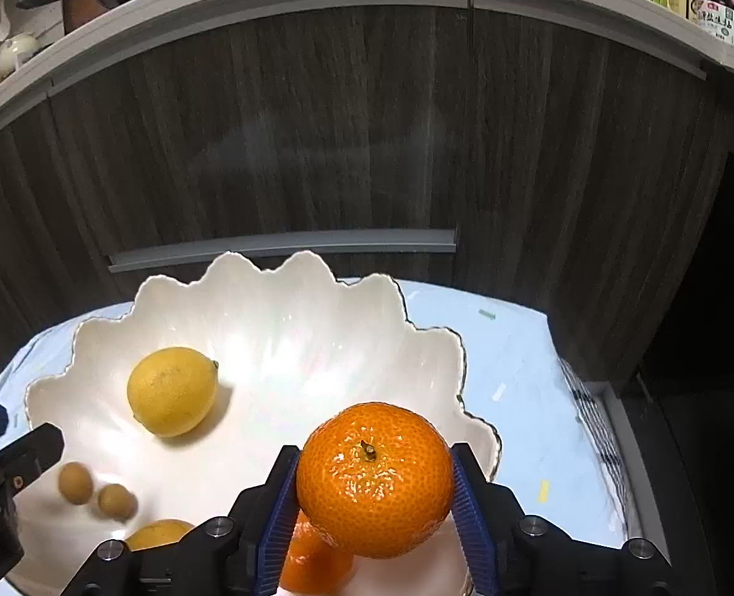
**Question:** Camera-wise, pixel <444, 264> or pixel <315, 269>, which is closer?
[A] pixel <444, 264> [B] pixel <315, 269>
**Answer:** [B] pixel <315, 269>

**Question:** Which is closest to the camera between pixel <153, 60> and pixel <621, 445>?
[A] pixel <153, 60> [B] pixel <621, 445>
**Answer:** [A] pixel <153, 60>

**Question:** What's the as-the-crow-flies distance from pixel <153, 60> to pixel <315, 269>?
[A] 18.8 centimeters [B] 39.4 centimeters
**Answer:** [B] 39.4 centimeters

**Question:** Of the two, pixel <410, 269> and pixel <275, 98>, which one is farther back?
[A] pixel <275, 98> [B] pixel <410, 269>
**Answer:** [B] pixel <410, 269>

